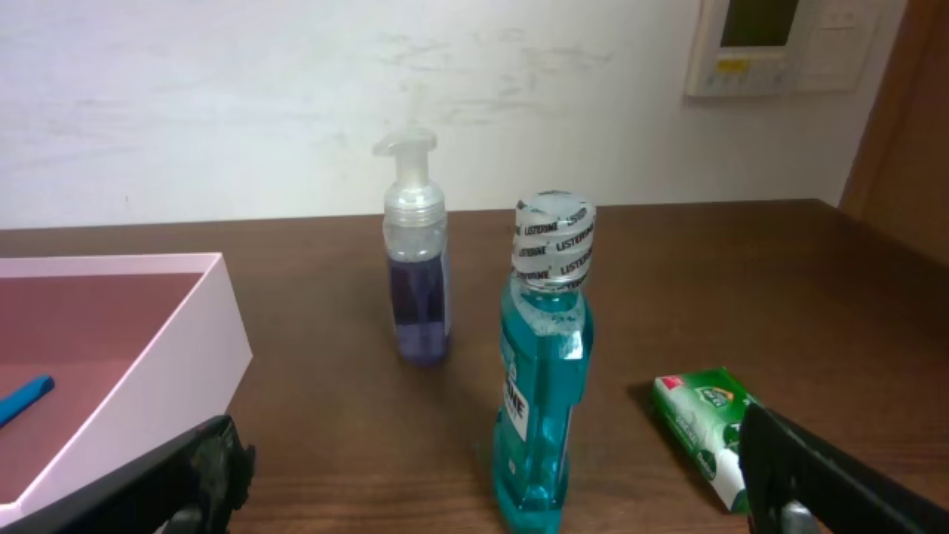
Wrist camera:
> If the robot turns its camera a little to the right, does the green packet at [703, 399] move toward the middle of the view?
Yes
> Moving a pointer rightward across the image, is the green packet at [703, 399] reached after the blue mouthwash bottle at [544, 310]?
Yes
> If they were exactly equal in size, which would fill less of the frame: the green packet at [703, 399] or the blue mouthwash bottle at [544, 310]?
The green packet
